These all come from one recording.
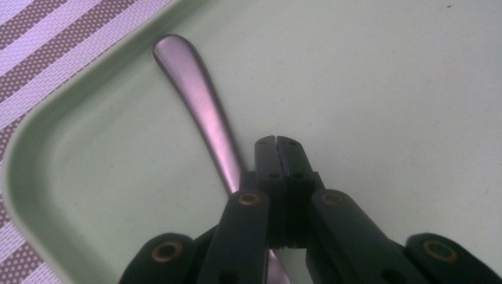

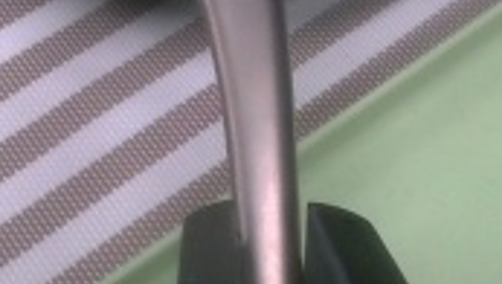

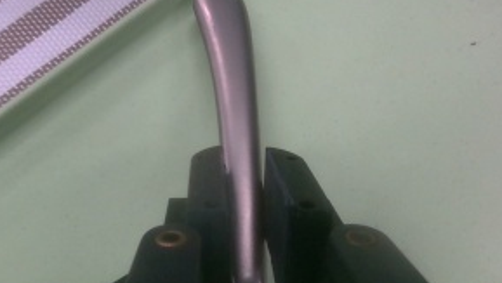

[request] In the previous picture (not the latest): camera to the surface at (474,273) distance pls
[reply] 17.7 cm
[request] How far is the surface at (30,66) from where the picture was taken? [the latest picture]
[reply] 13.8 cm
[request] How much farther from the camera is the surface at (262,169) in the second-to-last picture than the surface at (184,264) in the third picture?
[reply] 3.5 cm
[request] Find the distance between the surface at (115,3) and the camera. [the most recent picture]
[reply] 15.0 cm
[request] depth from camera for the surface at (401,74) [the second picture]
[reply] 18.7 cm
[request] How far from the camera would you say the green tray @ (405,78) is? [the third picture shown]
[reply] 15.8 cm
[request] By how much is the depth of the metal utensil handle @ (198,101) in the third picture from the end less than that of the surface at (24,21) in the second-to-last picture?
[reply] 8.8 cm
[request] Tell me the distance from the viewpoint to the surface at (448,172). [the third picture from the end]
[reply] 11.9 cm
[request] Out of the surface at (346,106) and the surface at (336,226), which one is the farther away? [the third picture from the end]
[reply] the surface at (346,106)
